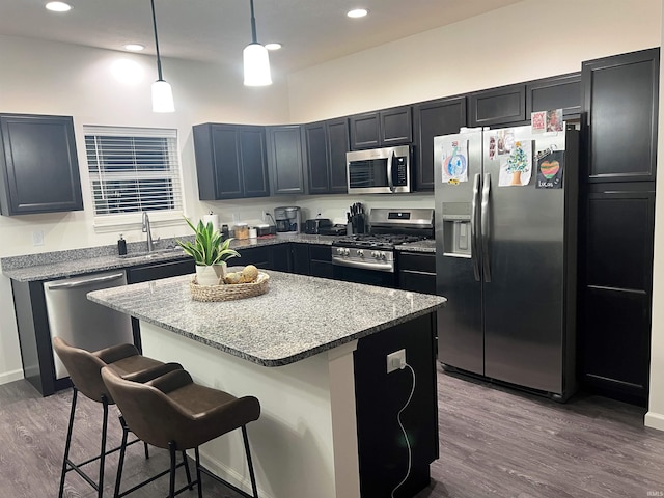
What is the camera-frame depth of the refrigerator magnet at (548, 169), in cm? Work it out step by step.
Edge pixels: (550, 150), (550, 188)
Actual size across the view ~ 22.8 cm
Size in pixels = 188 - 150 = 38 px
Focal length ~ 500 px
Distance from the camera = focal length * actual size / size in pixels = 500 * 22.8 / 38 = 300.0 cm
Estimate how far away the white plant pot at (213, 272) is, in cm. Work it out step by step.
Edge pixels: (195, 270), (226, 270)
Actual size across the view ~ 16.2 cm
Size in pixels = 226 - 195 = 31 px
Distance from the camera = focal length * actual size / size in pixels = 500 * 16.2 / 31 = 261.3 cm
